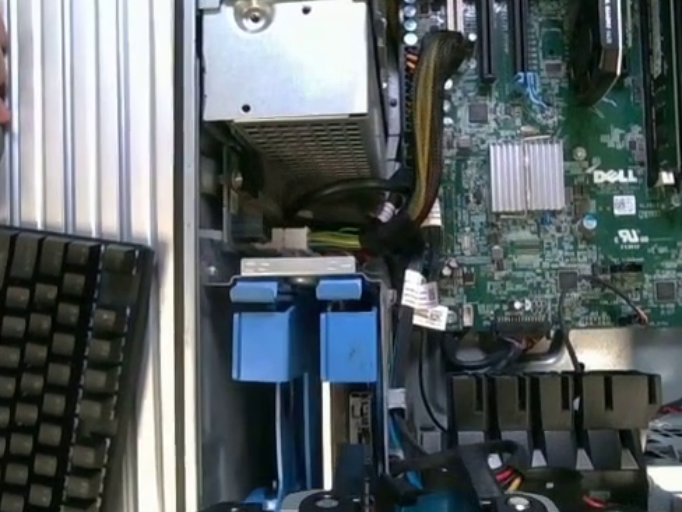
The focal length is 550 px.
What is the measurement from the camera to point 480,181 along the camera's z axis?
1.132ft

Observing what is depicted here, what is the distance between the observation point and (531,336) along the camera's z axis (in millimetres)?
328

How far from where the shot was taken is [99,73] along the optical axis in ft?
1.351

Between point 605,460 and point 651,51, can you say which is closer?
point 605,460

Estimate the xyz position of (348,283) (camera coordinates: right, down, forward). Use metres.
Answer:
(0.003, 0.010, 0.206)

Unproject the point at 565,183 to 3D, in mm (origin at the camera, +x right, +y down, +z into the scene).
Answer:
(140, -45, 339)

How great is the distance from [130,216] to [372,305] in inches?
9.76

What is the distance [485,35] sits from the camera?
348 millimetres

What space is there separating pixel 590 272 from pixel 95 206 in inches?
13.29

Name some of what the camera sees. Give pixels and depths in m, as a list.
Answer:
- keyboard [21,416]: 0.353 m
- disk [350,349]: 0.208 m

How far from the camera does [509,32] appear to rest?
0.354 metres

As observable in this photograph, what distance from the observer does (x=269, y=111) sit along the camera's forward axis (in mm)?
211

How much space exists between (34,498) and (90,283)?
14.0 cm

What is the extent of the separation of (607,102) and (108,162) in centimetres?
33.9

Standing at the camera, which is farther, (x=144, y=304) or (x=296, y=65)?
(x=144, y=304)

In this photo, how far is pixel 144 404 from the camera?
0.381 metres

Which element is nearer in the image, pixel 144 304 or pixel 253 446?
pixel 253 446

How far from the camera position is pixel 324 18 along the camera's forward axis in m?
0.212
